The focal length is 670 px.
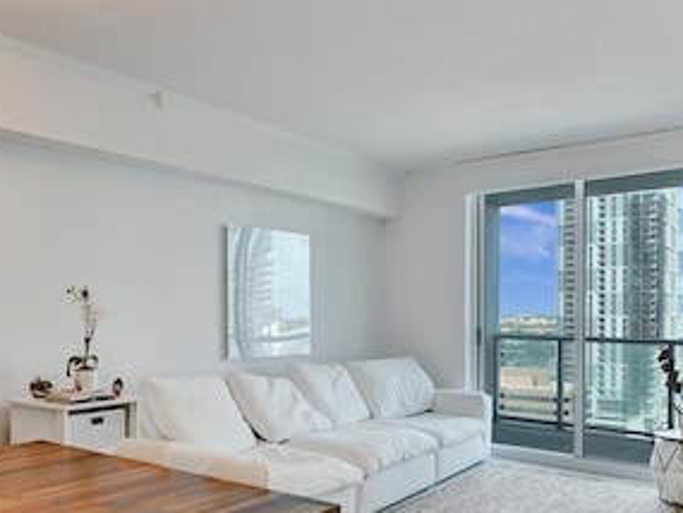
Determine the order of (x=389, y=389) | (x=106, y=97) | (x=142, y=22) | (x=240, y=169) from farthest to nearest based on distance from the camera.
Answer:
1. (x=389, y=389)
2. (x=240, y=169)
3. (x=106, y=97)
4. (x=142, y=22)

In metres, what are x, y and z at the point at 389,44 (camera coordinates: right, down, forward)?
(0.23, -1.03, 3.42)

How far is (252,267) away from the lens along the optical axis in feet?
16.4

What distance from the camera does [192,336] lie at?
452 cm

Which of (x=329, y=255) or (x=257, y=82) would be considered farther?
(x=329, y=255)

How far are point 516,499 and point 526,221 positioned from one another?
2501 mm

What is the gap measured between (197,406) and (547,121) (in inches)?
120

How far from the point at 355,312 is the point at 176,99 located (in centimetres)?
275

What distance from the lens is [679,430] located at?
460 centimetres

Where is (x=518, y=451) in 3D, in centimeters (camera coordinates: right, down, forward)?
(151, 169, 569)

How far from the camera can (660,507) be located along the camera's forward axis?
4351mm

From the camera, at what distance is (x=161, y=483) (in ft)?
6.87

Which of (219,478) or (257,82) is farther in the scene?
(257,82)

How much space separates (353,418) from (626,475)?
215 cm

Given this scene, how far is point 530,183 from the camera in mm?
5674

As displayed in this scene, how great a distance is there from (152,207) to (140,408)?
4.38ft

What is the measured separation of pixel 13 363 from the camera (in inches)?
137

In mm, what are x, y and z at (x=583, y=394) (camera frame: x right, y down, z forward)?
(1953, 1137, 5461)

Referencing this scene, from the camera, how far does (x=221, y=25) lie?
10.4 feet

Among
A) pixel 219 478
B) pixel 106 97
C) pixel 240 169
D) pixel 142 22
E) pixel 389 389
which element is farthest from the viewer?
pixel 389 389

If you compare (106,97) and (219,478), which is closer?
(219,478)

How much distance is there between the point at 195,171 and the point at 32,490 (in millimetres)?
2672

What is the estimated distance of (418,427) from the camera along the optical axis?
16.0ft
